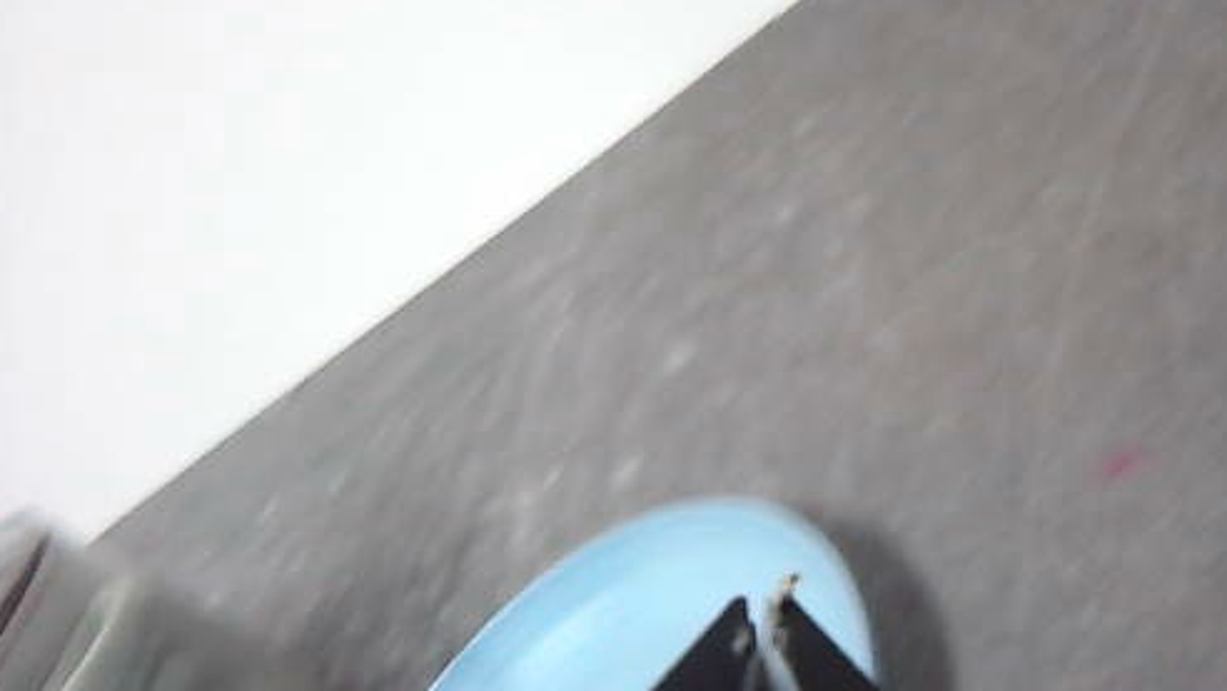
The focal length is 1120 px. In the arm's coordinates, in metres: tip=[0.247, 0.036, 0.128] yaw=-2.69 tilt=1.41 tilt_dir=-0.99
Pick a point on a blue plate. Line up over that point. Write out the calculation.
Blue plate: at (584, 642)
Where the gripper would land: below the picture
Error right in the picture ≈ -0.146 m
Error up in the picture ≈ 0.169 m
Picture right, in the arm's axes = (cos(yaw), sin(yaw)) = (cos(-2.69), sin(-2.69)) = (-0.900, -0.436)
Picture up, in the arm's axes = (-sin(yaw), cos(yaw)) = (0.436, -0.900)
Move = error right * picture right + error up * picture up = -0.146 * (-0.900, -0.436) + 0.169 * (0.436, -0.900) = (0.205, -0.088) m
Target = tip + move = (0.247, 0.036) + (0.205, -0.088) = (0.452, -0.052) m
Length of the move = sqrt(0.205^2 + (-0.088)^2) = 0.223 m
Lined up before moving (within 0.02 m)? 0.223 >= 0.02, so no
